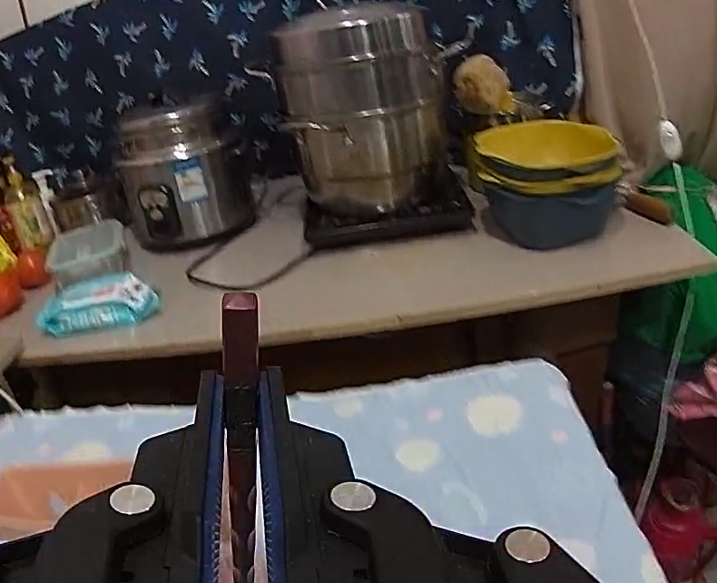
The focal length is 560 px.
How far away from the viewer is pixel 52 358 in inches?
28.98

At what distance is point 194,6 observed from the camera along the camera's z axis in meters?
1.037

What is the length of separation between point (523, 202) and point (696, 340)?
0.411 metres

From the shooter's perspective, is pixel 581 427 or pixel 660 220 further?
pixel 660 220

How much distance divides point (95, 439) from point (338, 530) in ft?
1.975

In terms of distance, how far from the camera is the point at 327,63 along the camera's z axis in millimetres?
769

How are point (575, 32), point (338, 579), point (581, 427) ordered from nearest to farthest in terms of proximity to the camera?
1. point (338, 579)
2. point (581, 427)
3. point (575, 32)

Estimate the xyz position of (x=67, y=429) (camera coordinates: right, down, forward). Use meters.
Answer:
(-0.341, 0.174, 0.597)

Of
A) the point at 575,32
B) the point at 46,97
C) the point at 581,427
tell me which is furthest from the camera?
the point at 46,97

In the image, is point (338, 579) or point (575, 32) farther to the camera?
point (575, 32)

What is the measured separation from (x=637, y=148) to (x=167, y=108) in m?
0.959

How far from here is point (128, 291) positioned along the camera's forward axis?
812 mm

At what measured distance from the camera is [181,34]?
1.065 meters

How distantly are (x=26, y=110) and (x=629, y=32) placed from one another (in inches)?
54.17

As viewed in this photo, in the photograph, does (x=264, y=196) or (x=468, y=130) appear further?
(x=264, y=196)

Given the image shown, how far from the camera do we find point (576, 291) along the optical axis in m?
0.723

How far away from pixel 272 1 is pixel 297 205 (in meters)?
0.433

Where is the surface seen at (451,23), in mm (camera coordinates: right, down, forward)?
(218, -555, 1087)

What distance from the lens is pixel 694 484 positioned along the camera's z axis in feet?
3.088

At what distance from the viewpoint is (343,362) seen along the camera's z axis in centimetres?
86.5

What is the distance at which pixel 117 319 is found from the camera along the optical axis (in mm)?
781

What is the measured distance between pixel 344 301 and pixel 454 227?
0.254 metres

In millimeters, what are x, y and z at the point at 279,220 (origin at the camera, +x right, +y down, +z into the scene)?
(-151, -138, 1078)
